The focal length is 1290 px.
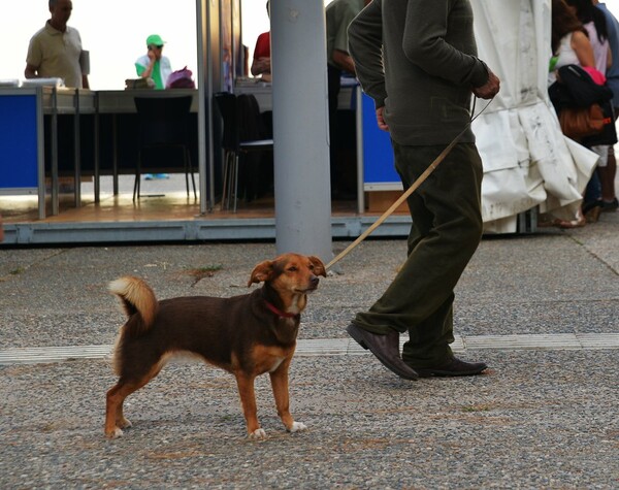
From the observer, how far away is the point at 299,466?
175 inches

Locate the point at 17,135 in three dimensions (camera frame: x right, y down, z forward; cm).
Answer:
(-259, -97, 1142)

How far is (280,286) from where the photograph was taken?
475cm

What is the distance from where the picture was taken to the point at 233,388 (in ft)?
18.8

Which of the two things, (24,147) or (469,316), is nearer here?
(469,316)

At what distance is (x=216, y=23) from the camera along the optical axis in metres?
13.4

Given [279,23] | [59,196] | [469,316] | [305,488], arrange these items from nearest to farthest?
1. [305,488]
2. [469,316]
3. [279,23]
4. [59,196]

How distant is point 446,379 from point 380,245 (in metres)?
5.30

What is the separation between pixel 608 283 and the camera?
8594mm

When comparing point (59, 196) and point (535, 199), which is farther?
point (59, 196)

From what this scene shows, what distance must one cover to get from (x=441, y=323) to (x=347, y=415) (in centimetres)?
80

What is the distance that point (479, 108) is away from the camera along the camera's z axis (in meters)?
10.7

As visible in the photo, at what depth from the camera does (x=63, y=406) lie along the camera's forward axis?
5.49 meters

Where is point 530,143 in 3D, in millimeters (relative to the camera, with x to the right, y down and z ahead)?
(1862, -851, 10844)

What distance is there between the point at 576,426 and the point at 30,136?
7.58m

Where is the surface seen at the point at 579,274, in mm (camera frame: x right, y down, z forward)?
(1891, 210, 9031)

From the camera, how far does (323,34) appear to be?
9242mm

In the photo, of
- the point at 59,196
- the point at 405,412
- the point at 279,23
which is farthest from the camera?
the point at 59,196

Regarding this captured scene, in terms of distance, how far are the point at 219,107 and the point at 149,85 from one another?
10.2 feet

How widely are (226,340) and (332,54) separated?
24.4 ft

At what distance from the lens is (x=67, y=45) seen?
14.9m

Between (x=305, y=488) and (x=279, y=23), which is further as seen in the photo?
(x=279, y=23)

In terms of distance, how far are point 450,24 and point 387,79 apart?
0.39m
